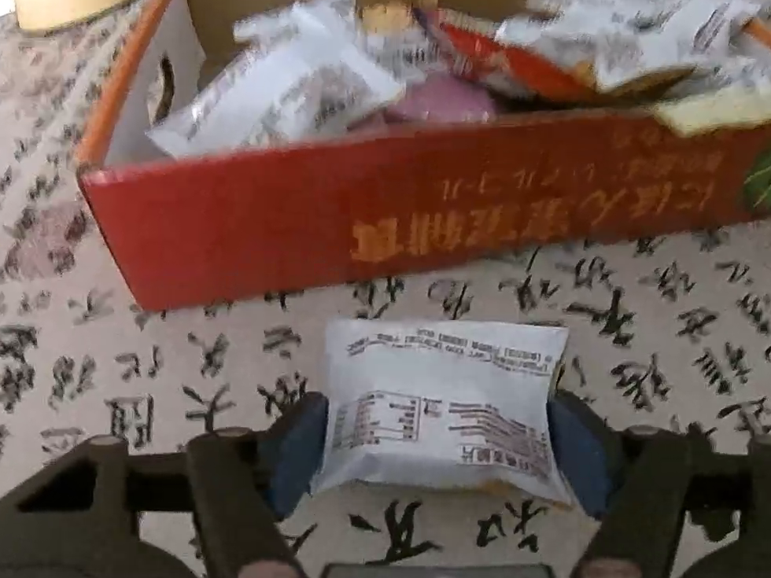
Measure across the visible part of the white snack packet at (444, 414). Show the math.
Physical size: about 4.2 cm
Edges: (441, 488), (449, 322)
Size in pixels = sqrt((449 - 441)^2 + (488 - 322)^2) = 166 px
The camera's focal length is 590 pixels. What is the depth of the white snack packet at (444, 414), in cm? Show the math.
Distance = focal length * physical size / size in pixels = 590 * 4.2 / 166 = 14.9 cm
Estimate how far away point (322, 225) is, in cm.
19.8
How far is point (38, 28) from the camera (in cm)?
43.4
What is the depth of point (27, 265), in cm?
22.7
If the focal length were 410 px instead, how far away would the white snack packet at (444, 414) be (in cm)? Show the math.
Distance = focal length * physical size / size in pixels = 410 * 4.2 / 166 = 10.4 cm
